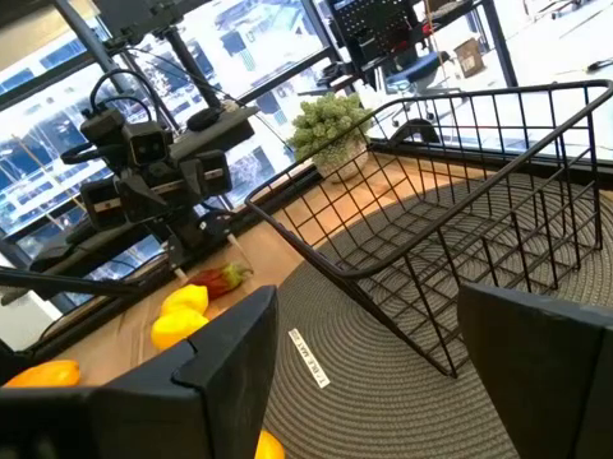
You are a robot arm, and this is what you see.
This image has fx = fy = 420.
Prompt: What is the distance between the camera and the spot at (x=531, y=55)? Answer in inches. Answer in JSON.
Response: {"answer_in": 105.8}

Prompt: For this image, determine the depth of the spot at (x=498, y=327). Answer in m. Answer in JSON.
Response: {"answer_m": 0.082}

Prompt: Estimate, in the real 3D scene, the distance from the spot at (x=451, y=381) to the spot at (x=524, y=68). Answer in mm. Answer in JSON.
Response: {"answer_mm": 2955}

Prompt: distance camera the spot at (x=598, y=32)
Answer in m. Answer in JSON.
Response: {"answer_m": 2.597}

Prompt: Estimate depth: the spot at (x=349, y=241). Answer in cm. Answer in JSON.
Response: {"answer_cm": 53.8}

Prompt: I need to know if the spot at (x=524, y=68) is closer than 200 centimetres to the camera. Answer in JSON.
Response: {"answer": false}

